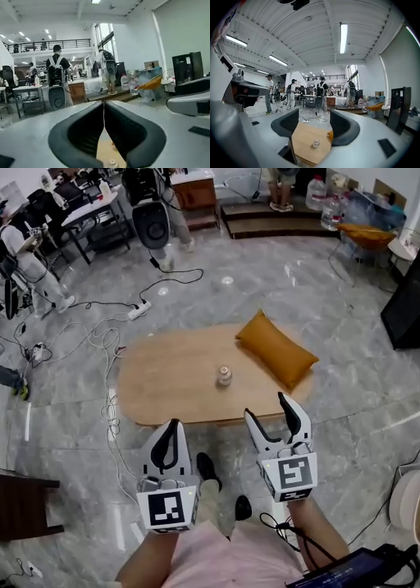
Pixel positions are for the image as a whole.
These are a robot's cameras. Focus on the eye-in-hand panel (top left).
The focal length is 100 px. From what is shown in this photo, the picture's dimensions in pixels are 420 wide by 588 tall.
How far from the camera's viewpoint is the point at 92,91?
320.5 centimetres

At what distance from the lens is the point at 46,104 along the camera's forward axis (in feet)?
8.104

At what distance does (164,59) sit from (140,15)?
5.113 feet

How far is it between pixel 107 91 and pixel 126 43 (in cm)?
201.7

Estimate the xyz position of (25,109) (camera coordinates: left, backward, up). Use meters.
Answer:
(2.072, -2.207, -0.817)

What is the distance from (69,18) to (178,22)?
9.790 ft

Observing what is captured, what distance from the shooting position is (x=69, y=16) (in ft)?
7.309

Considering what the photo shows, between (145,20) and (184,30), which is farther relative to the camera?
(145,20)

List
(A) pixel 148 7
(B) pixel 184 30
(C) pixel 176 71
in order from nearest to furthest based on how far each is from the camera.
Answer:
(C) pixel 176 71 < (B) pixel 184 30 < (A) pixel 148 7

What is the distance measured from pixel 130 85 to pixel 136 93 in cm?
26.4

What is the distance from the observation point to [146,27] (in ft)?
7.825

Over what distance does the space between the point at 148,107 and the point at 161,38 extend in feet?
6.139

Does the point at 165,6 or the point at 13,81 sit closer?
the point at 165,6

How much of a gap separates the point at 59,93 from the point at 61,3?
2.151 meters

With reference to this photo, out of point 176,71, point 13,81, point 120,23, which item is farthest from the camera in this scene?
point 120,23

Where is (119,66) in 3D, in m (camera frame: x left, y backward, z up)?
(-0.537, -3.458, 0.610)

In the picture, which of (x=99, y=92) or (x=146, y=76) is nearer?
(x=146, y=76)

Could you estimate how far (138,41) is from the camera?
9.501ft

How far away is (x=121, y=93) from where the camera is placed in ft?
9.483

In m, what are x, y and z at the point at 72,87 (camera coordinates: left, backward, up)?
(0.792, -2.349, -0.115)

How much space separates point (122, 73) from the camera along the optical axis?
352.7 centimetres

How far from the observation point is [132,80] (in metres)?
2.762

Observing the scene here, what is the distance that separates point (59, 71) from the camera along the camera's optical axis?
158.4 centimetres
